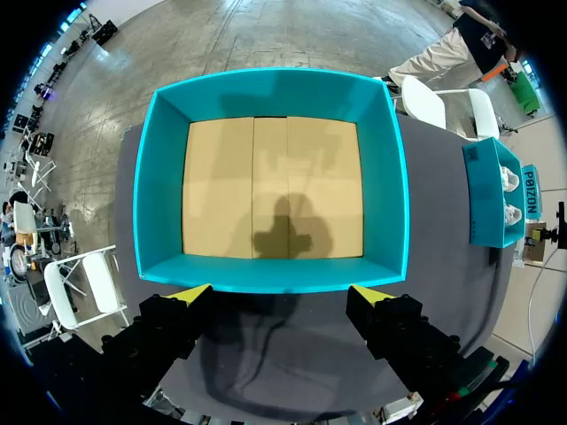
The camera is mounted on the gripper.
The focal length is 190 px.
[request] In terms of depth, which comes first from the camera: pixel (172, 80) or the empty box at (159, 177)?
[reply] The empty box at (159, 177) is in front.
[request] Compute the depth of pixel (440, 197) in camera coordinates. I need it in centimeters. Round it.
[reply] It's roughly 34 cm from the lens.
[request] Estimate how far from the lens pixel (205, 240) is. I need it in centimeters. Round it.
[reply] About 34 cm from the camera.
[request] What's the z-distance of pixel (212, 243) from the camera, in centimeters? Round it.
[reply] Depth: 34 cm.
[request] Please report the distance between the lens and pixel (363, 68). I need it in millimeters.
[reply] It's 1153 mm away.
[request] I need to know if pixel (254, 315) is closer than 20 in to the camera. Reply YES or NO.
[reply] YES
